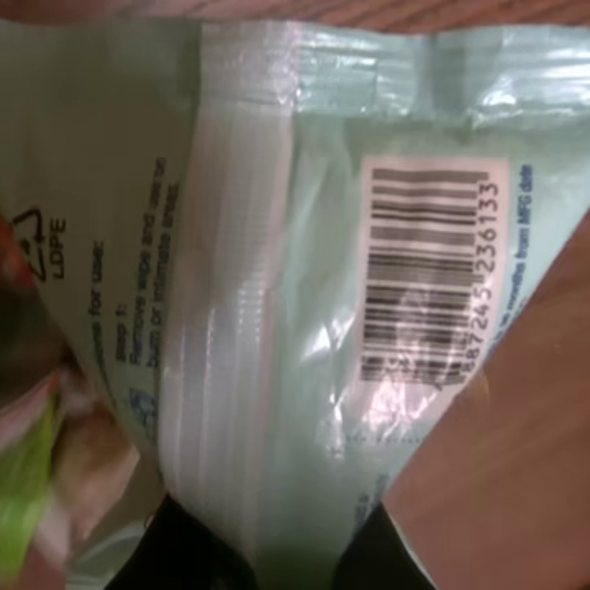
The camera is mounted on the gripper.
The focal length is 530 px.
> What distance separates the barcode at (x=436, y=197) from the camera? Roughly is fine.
7 centimetres
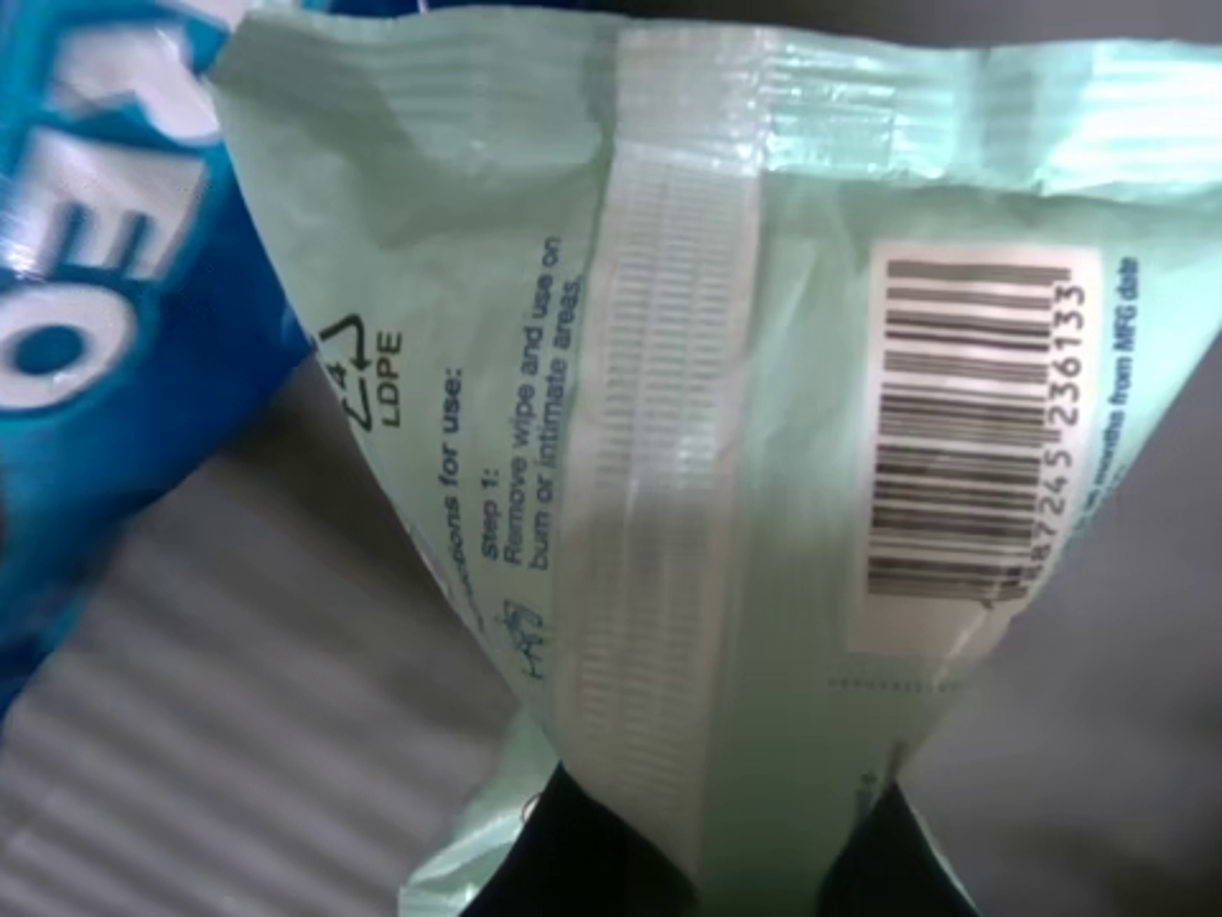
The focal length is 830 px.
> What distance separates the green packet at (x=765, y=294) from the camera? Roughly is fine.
7 centimetres
